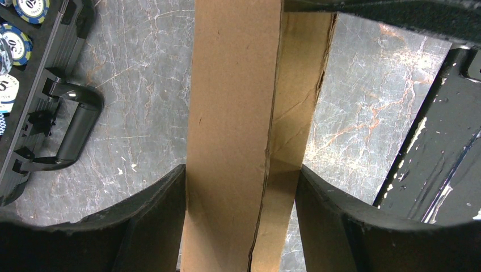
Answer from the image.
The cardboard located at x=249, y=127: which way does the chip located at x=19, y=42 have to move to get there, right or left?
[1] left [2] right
2
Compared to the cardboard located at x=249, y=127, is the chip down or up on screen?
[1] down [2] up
2
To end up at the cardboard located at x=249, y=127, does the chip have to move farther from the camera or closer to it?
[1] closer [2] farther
1
